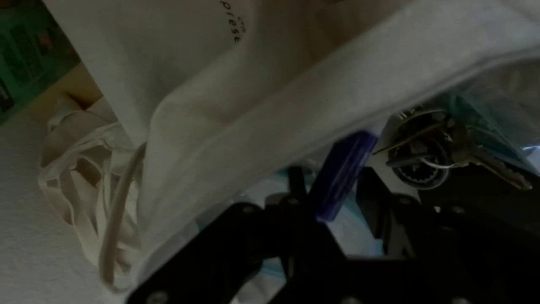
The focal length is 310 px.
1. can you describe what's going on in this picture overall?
it's a dim close-up of a pale cloth bag with a black gripper reaching in at the bottom. the gripper is at a dark blue stick-like object, and there are keys and some bluish, plasticky-looking stuff nearby. the bag's fabric is bunched up on the left.
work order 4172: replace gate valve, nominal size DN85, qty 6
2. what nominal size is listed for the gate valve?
the gate valve is listed as DN85.
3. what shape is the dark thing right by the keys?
it's round, like a disc.
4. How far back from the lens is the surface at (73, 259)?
roughly 0.383 metres
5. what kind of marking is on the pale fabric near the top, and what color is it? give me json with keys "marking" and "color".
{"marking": "printed lettering", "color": "dark"}
